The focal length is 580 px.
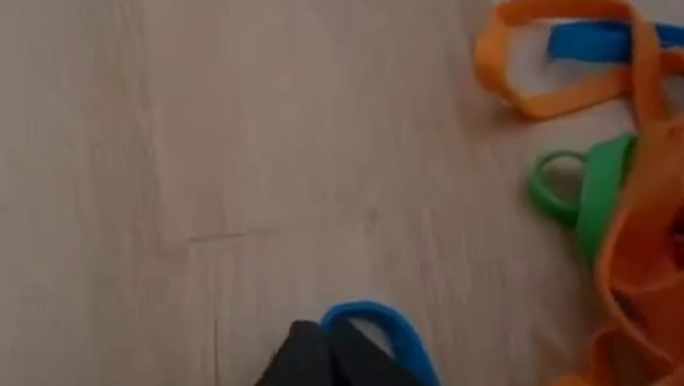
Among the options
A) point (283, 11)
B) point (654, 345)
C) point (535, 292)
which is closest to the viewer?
point (654, 345)

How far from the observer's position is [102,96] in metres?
0.131

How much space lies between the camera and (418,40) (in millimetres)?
145

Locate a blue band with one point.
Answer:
(382, 333)

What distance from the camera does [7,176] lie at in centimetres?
12.1

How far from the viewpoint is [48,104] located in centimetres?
12.9

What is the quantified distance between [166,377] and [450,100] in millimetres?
88

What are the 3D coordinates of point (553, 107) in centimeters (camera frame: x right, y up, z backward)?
(4.7, 1.9, -13.8)

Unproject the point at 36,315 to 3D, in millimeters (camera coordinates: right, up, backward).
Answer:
(-63, -25, -110)

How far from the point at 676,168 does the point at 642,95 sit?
0.118 ft

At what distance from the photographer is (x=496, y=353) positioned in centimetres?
11.6

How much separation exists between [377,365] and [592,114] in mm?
87

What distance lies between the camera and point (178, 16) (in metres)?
0.142

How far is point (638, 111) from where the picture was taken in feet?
0.449

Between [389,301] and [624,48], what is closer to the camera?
[389,301]

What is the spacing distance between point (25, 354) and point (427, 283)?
0.083 m

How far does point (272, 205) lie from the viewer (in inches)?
4.89

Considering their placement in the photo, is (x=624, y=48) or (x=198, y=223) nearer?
(x=198, y=223)
